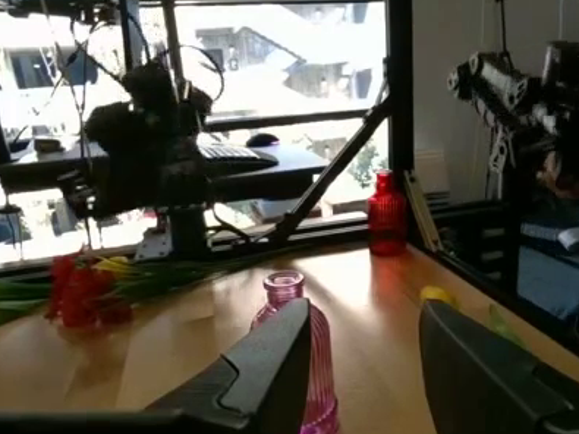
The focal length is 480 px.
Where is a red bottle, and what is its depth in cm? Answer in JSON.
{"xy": [387, 200], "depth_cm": 75.7}
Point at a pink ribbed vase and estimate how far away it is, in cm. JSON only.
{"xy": [326, 398], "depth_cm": 36.6}
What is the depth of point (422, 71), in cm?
345.6
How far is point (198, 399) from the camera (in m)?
0.061
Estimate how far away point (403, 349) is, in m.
0.486
